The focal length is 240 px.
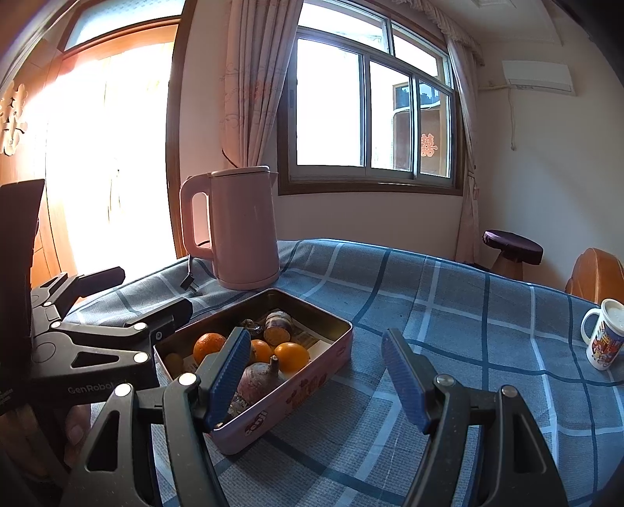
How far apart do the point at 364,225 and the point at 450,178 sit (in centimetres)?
118.3

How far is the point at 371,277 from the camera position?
446 mm

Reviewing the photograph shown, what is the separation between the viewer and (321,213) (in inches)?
52.22

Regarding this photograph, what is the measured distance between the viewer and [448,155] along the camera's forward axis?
1.826 m

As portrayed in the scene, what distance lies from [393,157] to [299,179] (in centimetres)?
82.3

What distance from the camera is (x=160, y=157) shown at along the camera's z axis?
868mm

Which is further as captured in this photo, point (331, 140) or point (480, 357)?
point (331, 140)

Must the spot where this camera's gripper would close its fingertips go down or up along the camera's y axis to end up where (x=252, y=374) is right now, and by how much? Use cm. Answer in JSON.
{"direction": "down", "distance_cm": 6.1}

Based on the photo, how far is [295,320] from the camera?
1.149ft

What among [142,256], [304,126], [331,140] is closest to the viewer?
[142,256]

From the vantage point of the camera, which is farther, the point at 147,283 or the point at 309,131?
the point at 309,131

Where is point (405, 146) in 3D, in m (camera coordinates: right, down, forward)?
(0.711, -0.952, 1.601)

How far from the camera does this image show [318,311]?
30.9 cm

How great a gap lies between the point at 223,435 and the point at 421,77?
2299mm

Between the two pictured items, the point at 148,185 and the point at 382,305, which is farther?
the point at 148,185

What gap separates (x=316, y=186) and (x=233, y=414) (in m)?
1.229

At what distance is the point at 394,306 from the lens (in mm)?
387

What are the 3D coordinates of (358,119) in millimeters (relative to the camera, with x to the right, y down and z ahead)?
(286, -970, 1327)

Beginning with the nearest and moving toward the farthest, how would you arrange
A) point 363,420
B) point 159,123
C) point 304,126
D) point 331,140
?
point 363,420 → point 159,123 → point 304,126 → point 331,140

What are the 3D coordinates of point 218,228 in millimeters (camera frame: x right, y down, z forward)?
(-178, -75, 415)

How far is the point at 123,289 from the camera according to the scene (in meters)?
0.363

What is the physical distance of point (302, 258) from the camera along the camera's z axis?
526 mm

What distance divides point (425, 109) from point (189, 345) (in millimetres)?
2240

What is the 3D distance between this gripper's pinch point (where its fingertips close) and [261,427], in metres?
0.127

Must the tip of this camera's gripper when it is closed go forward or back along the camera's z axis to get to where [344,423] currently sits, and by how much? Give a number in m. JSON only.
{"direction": "forward", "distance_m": 0.066}

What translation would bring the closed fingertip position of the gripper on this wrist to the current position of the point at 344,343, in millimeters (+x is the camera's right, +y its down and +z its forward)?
(32, 48, 130)

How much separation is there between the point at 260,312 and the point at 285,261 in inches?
8.18
